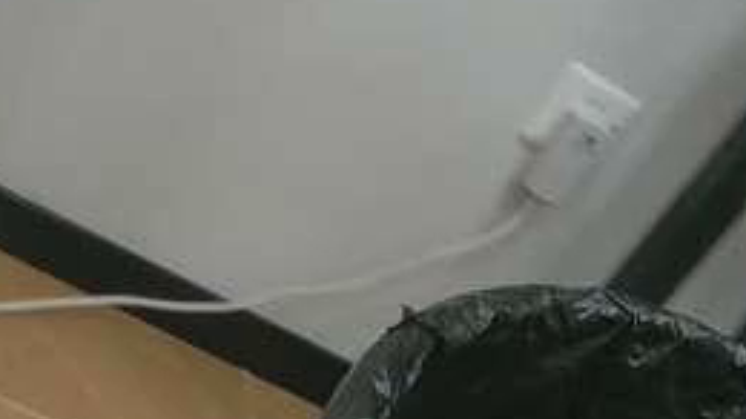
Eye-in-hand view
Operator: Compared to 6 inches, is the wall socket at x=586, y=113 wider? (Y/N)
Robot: N
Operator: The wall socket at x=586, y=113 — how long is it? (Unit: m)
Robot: 0.126
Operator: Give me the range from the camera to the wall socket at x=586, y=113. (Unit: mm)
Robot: 1060
